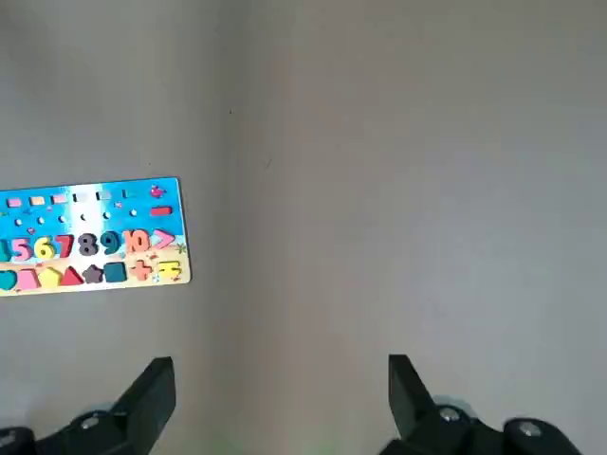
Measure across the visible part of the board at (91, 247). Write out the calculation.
Actual size ≈ 17.7 cm
Edges: (87, 184), (95, 289)
Apparent size = sqrt((95 - 87)^2 + (289 - 184)^2) = 105 px
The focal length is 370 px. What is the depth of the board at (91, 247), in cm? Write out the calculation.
Depth = focal length * actual size / apparent size = 370 * 17.7 / 105 = 62.4 cm
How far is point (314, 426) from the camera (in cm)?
66.1
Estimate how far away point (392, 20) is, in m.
0.56
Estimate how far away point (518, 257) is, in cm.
61.2
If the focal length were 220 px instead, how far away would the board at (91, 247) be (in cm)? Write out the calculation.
Depth = focal length * actual size / apparent size = 220 * 17.7 / 105 = 37.1 cm
